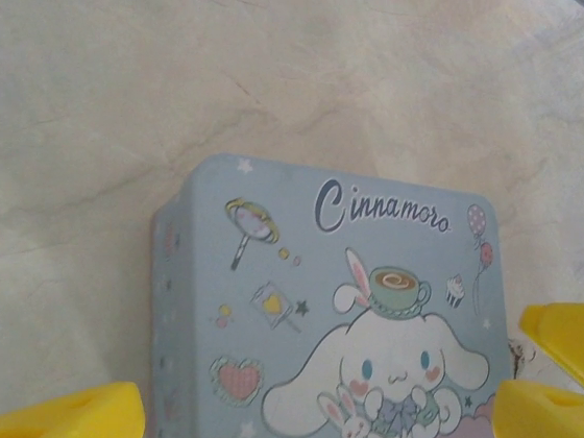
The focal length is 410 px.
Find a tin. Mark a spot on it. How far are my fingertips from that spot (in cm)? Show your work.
Where the fingertips would meet: pixel (317, 403), depth ~ 9.3 cm
Tin: pixel (320, 331), depth ~ 15.8 cm
Ahead = object depth - fingertip depth = 15.8 - 9.3 = 6.5 cm
Right of the fingertips ~ 0.2 cm
Down from the fingertips ~ -0.3 cm
Total distance = sqrt(ahead**2 + right**2 + down**2) = sqrt(6.5**2 + 0.2**2 + (-0.3)**2) = 6.5 cm
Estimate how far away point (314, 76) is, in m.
0.272
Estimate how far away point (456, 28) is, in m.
0.377
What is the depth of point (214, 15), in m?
0.237
